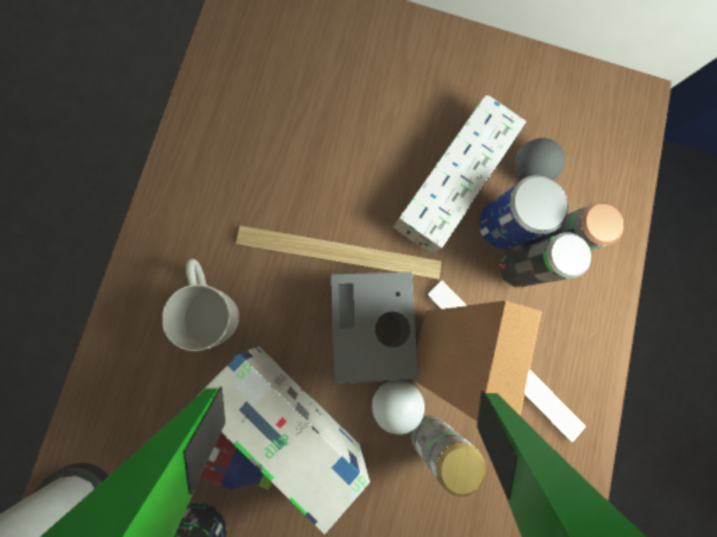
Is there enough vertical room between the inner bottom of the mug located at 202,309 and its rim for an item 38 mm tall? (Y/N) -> Y
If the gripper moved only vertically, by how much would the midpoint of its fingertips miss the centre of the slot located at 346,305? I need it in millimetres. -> ~55 mm
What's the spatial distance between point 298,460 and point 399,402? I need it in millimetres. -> ~141 mm
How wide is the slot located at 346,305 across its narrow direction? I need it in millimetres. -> ~19 mm
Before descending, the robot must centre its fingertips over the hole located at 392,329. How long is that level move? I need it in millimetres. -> ~77 mm
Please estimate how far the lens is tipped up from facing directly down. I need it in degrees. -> ~9°
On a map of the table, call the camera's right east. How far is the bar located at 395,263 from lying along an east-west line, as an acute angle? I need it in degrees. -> ~9°
